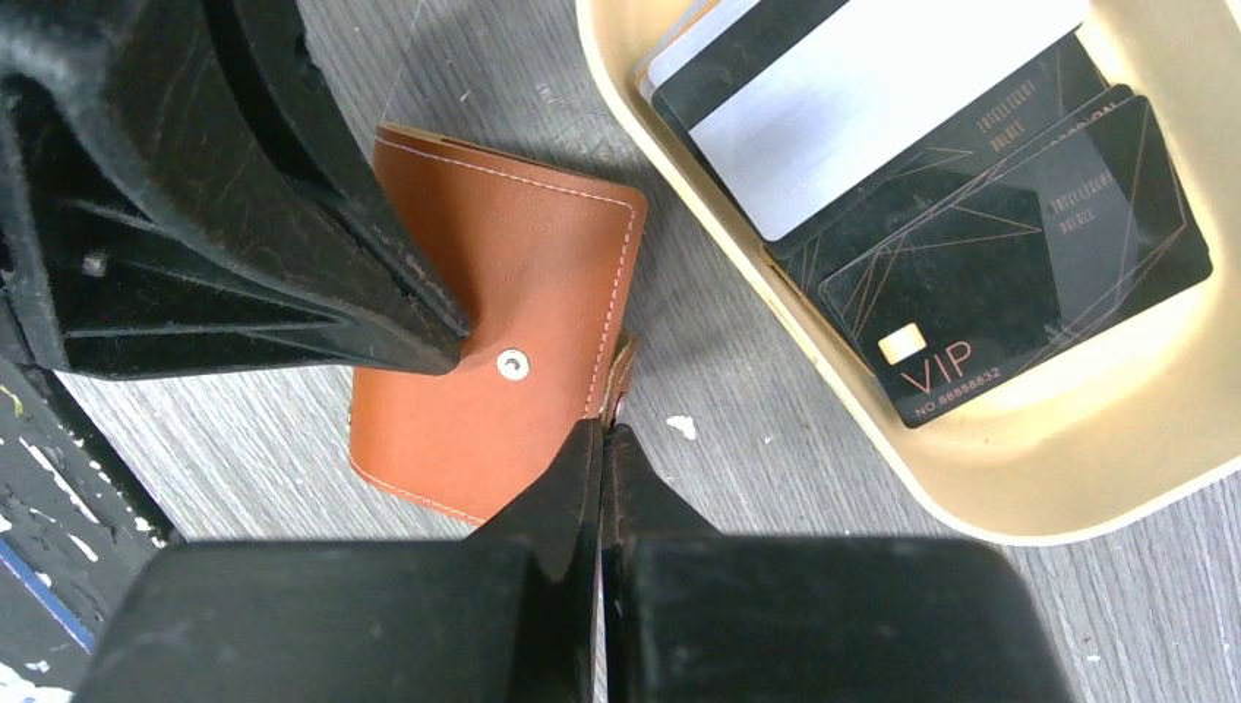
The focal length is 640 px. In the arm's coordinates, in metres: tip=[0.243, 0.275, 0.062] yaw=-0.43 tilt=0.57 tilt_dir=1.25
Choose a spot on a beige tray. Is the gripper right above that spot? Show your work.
Beige tray: at (1105, 432)
Going straight down, the gripper lands at: (606, 402)
Offset right in the picture ~ 0.137 m
Offset up in the picture ~ -0.009 m
Picture right, in the arm's axes = (cos(yaw), sin(yaw)) = (cos(-0.43), sin(-0.43)) = (0.909, -0.417)
Picture up, in the arm's axes = (-sin(yaw), cos(yaw)) = (0.417, 0.909)
Move = offset right * picture right + offset up * picture up = 0.137 * (0.909, -0.417) + (-0.009) * (0.417, 0.909) = (0.121, -0.065) m
Target = tip + move = (0.243, 0.275) + (0.121, -0.065) = (0.364, 0.210) m
Length of the move = sqrt(0.121**2 + (-0.065)**2) = 0.137 m
Lined up (within 0.02 m)? 0.137 >= 0.02, so no
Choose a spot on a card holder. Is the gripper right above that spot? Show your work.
Card holder: at (523, 227)
Going straight down, the gripper lands at: (606, 402)
Offset right in the picture ~ -0.021 m
Offset up in the picture ~ 0.045 m
Picture right, in the arm's axes = (cos(yaw), sin(yaw)) = (cos(-0.43), sin(-0.43)) = (0.909, -0.417)
Picture up, in the arm's axes = (-sin(yaw), cos(yaw)) = (0.417, 0.909)
Move = offset right * picture right + offset up * picture up = -0.021 * (0.909, -0.417) + 0.045 * (0.417, 0.909) = (0.000, 0.050) m
Target = tip + move = (0.243, 0.275) + (0.000, 0.050) = (0.243, 0.325) m
Length of the move = sqrt(0.000**2 + 0.050**2) = 0.050 m
Lined up (within 0.02 m)? 0.050 >= 0.02, so no
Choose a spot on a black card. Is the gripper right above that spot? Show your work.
Black card: at (1061, 245)
Going straight down, the gripper lands at: (606, 402)
Offset right in the picture ~ 0.117 m
Offset up in the picture ~ 0.042 m
Picture right, in the arm's axes = (cos(yaw), sin(yaw)) = (cos(-0.43), sin(-0.43)) = (0.909, -0.417)
Picture up, in the arm's axes = (-sin(yaw), cos(yaw)) = (0.417, 0.909)
Move = offset right * picture right + offset up * picture up = 0.117 * (0.909, -0.417) + 0.042 * (0.417, 0.909) = (0.124, -0.011) m
Target = tip + move = (0.243, 0.275) + (0.124, -0.011) = (0.367, 0.264) m
Length of the move = sqrt(0.124**2 + (-0.011)**2) = 0.124 m
Lined up (within 0.02 m)? 0.124 >= 0.02, so no
